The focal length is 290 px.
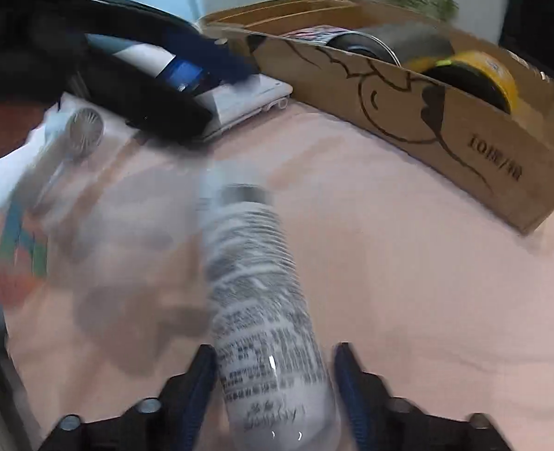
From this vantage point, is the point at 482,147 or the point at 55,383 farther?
the point at 482,147

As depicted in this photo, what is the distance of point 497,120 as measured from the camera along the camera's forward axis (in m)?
0.150

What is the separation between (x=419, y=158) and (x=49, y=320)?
331 mm

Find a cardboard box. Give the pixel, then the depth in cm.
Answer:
(483,138), 16.8 cm

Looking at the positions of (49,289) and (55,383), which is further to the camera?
(49,289)

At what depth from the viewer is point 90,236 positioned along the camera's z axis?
0.208 m

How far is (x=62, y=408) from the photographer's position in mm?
119

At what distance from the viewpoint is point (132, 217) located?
21.5 centimetres

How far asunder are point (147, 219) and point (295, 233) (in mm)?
117

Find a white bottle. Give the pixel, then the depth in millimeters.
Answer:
(268, 348), 100 millimeters

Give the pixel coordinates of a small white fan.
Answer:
(80, 131)

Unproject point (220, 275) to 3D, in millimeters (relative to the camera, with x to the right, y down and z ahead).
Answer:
(-25, 22, 123)

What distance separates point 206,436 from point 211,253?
0.313ft

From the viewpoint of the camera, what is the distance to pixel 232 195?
143 millimetres

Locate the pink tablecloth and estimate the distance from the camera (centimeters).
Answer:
[437,301], 15.2 centimeters

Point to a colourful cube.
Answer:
(13, 250)

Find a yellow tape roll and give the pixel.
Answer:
(474, 73)

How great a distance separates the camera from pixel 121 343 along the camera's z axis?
5.92 inches

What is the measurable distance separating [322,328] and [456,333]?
83 mm

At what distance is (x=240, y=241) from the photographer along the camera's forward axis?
129 millimetres

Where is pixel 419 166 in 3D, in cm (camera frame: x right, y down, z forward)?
(12.1, -5.4, 22.2)

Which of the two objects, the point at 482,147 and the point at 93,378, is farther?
the point at 482,147

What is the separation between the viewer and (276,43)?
10.62 inches
